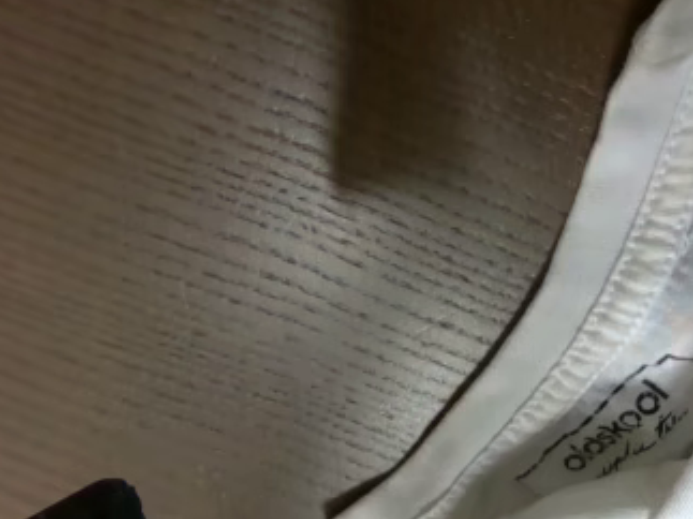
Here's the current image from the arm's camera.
point (597, 119) z-depth (mm) = 124
point (275, 322) z-depth (mm) = 160
true distance point (597, 119) to point (275, 322) (mm) = 82
